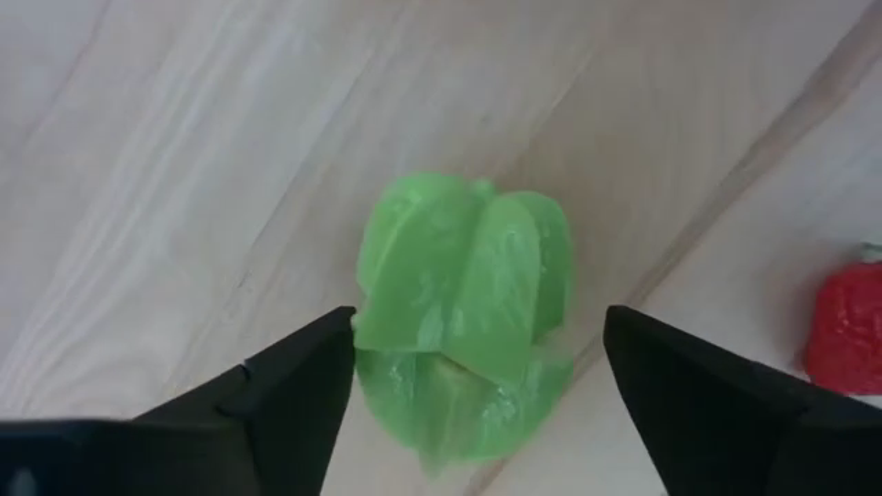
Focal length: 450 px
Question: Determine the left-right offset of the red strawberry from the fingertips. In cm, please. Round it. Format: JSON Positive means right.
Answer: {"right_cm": 8}

